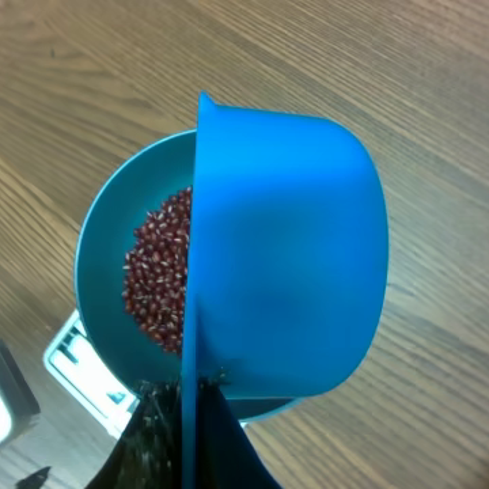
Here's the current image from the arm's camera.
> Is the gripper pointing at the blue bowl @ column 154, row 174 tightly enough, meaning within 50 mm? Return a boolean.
true
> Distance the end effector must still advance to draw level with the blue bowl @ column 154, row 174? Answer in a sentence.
The gripper's remaining advance to be level with the blue bowl @ column 154, row 174 is 208 mm.
